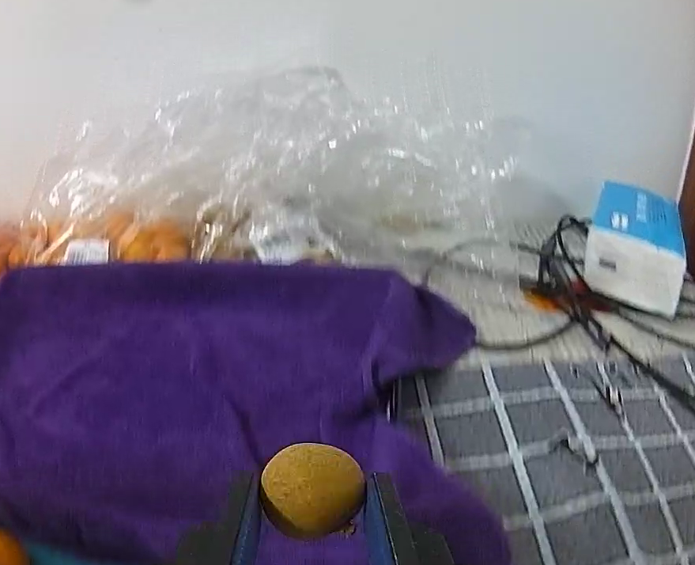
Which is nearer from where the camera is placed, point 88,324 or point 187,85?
point 88,324

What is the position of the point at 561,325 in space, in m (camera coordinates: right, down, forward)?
(0.158, 0.027, 0.335)

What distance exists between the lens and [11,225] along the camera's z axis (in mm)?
415

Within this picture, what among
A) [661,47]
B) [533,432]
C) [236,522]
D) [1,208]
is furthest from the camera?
[1,208]

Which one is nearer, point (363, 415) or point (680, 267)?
point (363, 415)

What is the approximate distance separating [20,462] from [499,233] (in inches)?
15.52

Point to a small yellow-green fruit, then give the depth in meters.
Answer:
(313, 487), 0.102 meters

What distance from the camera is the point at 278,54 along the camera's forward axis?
0.408 meters

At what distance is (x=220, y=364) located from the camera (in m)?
0.296

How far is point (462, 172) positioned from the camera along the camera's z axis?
38.7 cm

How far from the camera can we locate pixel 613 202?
394 millimetres

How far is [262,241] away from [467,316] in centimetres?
16.0

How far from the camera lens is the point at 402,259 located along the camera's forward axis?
38.1 cm

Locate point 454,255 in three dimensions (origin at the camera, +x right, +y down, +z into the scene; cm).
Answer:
(8.7, -2.3, 39.1)

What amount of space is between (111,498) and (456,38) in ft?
1.470

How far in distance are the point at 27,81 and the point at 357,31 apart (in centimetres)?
32.9

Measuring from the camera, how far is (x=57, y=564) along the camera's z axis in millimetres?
180

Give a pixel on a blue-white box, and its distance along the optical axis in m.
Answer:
(637, 256), 0.338 m

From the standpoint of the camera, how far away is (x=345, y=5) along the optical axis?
0.387m
